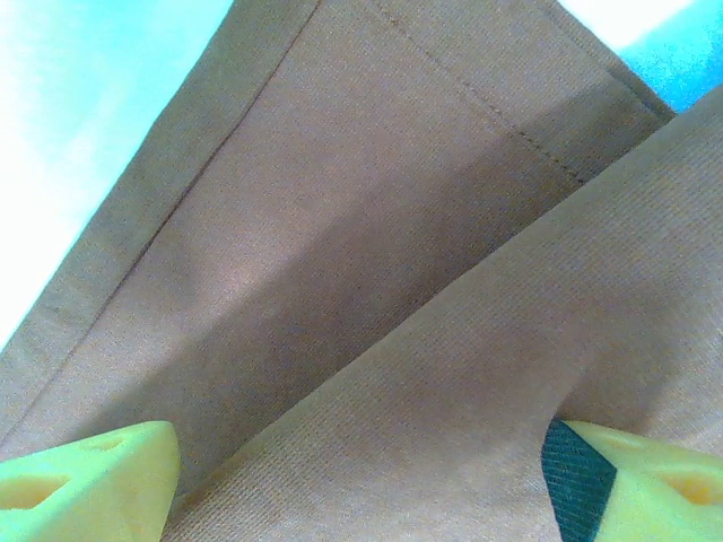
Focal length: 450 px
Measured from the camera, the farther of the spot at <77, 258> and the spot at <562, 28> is the spot at <77, 258>.
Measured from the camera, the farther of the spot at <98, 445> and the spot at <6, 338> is the spot at <6, 338>.
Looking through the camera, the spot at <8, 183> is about 115 millimeters away.
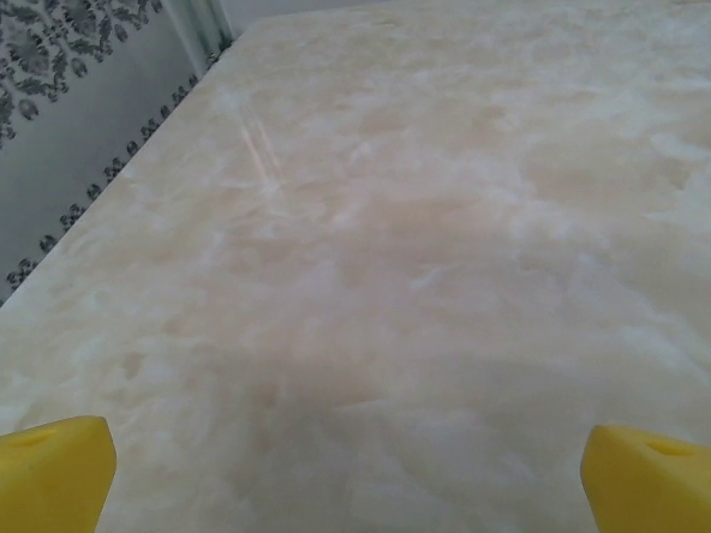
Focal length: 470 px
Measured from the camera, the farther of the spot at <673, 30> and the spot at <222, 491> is the spot at <673, 30>.
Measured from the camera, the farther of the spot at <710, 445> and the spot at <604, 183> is the spot at <604, 183>.
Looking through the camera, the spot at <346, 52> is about 369 millimeters away.
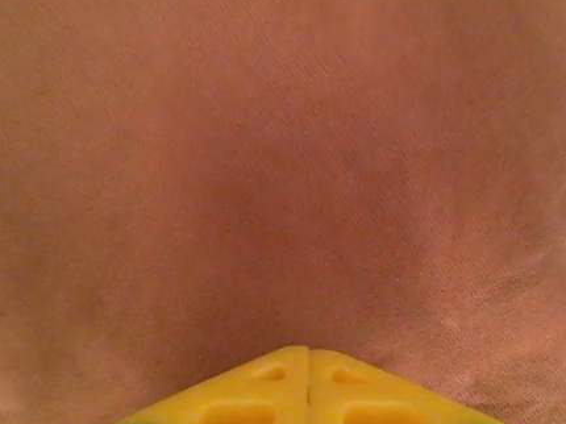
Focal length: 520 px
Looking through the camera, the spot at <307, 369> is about 83 millimeters away.
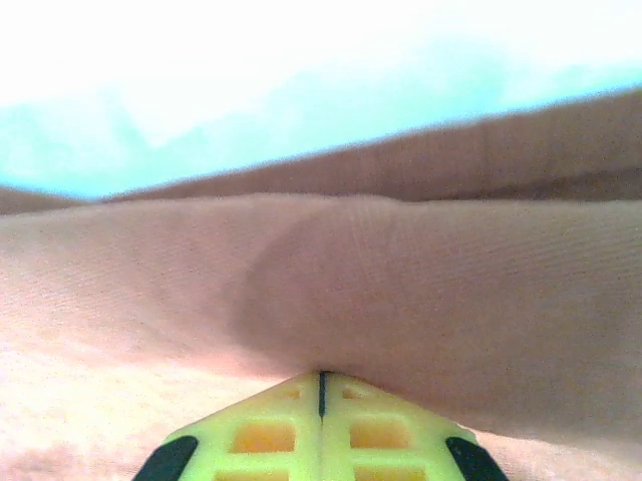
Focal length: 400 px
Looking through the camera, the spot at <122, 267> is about 99 millimeters away.
